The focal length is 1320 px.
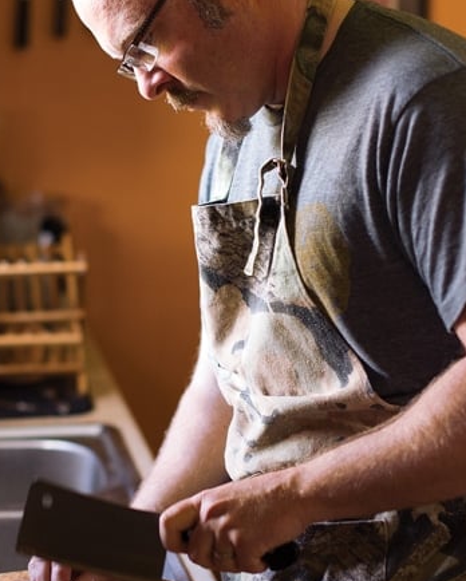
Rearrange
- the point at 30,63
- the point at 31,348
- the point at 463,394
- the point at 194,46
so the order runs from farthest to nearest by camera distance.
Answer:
the point at 30,63, the point at 31,348, the point at 194,46, the point at 463,394

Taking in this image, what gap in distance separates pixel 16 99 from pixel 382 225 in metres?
1.96

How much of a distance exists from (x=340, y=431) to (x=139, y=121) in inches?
74.0

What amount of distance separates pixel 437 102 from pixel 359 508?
364mm

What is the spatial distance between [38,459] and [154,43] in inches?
41.2

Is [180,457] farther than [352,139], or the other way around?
[180,457]

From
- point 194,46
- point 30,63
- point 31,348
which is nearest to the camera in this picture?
point 194,46

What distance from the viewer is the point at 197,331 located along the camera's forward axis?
3163mm

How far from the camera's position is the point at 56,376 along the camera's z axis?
2.62 metres

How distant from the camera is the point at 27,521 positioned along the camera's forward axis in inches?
45.2

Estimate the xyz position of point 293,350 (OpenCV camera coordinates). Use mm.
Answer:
(60, 59, 1305)

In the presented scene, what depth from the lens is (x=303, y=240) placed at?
127cm

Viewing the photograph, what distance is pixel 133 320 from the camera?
10.3 feet

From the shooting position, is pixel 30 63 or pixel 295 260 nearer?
pixel 295 260

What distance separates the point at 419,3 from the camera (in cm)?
314

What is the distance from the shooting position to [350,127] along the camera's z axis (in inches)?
48.7

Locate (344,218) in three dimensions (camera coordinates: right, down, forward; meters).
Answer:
(0.10, -0.07, 1.23)

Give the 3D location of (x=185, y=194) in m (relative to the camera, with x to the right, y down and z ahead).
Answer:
(-0.11, -0.22, 3.11)

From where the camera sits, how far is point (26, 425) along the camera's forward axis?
2.29 metres

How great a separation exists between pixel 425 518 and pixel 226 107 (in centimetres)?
46

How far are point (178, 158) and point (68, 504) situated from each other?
77.9 inches

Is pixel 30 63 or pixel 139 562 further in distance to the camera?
pixel 30 63

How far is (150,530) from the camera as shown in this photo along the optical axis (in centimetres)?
122
